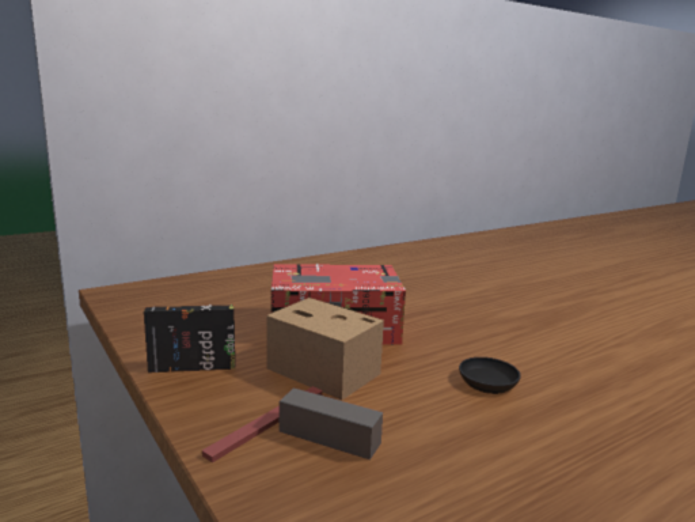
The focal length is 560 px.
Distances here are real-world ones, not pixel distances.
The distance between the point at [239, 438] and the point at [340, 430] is 9.3 cm.
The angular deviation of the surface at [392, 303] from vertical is 0°.
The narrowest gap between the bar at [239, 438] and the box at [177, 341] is 10.0 cm.
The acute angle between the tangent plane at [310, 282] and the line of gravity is 90°.
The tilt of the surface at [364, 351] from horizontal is 90°.
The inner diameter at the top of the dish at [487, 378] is 6.5 cm.
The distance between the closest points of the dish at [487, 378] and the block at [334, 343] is 9.0 cm.
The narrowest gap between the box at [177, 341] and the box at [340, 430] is 12.4 cm.
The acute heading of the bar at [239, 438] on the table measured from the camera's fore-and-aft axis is 37°.
